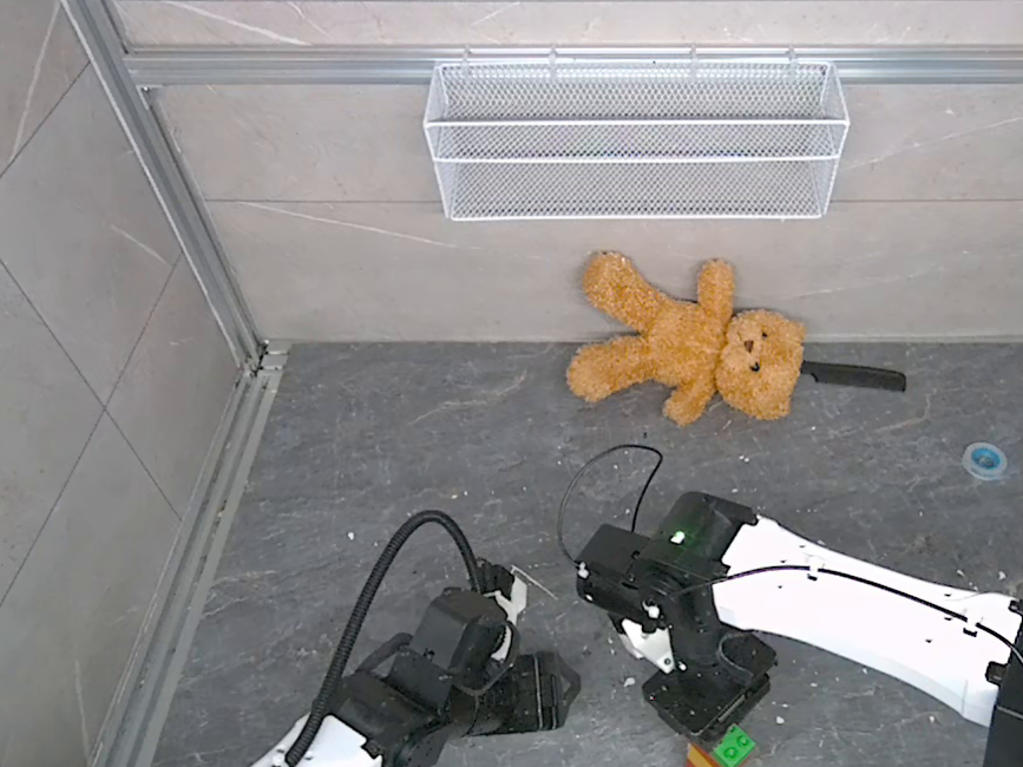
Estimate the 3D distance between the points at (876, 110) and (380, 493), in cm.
75.1
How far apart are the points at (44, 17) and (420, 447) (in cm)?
59.7
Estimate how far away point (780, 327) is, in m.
1.128
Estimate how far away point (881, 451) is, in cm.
111.8
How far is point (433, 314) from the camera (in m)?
1.233
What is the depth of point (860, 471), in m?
1.099
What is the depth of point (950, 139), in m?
1.023
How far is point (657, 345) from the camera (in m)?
1.139
